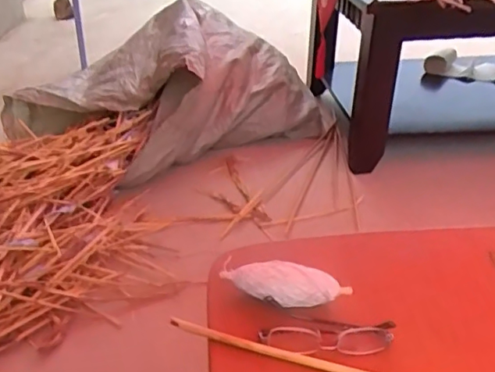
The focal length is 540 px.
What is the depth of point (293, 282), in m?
0.551
